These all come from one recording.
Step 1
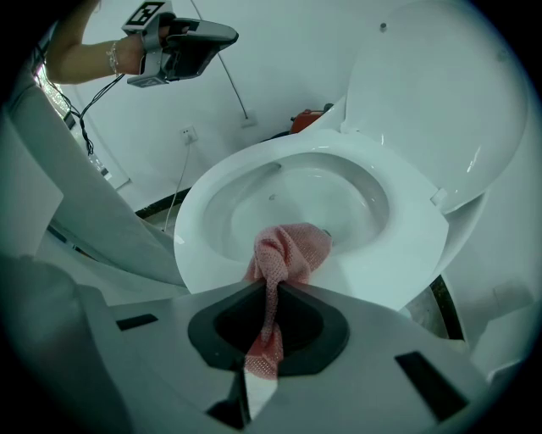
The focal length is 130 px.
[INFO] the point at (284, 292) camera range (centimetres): 8.3
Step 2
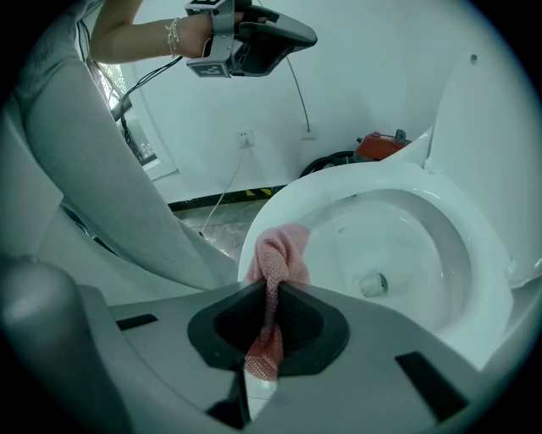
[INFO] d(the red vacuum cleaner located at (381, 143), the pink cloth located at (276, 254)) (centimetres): 58.1
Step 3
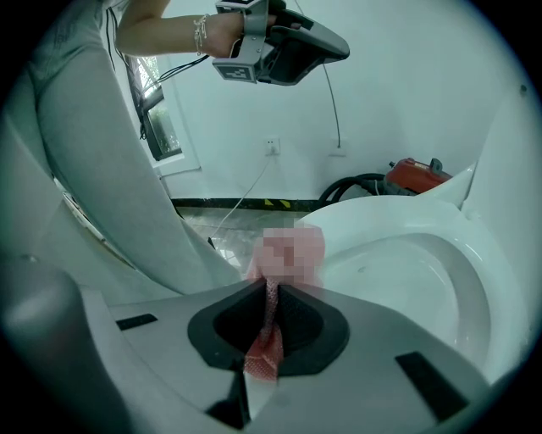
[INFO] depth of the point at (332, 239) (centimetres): 14.2
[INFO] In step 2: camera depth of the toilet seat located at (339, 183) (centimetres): 19.7
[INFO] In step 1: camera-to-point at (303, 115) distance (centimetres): 47.3
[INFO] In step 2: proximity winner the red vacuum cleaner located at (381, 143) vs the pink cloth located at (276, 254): pink cloth
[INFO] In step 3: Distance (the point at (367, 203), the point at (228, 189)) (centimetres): 85.9
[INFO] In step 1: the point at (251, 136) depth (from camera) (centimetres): 70.3
